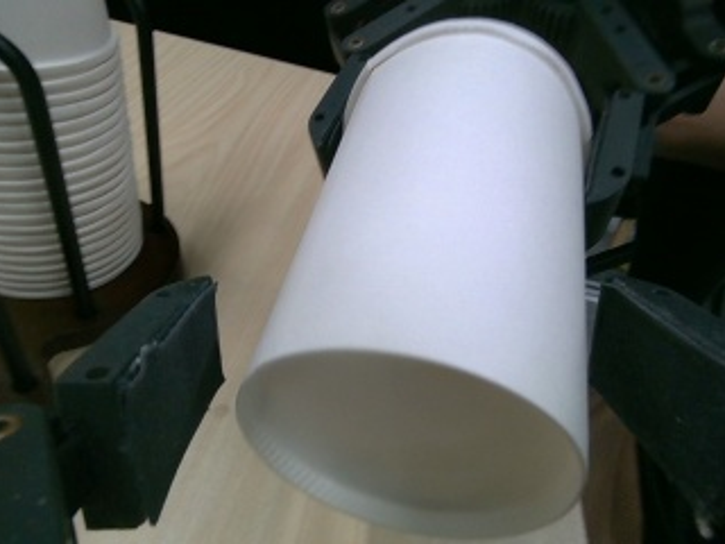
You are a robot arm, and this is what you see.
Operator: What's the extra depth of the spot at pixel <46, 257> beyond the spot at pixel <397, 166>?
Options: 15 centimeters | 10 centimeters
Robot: 10 centimeters
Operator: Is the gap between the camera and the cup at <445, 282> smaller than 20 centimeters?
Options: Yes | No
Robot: Yes
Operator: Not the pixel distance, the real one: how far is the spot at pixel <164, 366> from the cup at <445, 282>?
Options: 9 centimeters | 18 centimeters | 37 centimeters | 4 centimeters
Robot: 4 centimeters
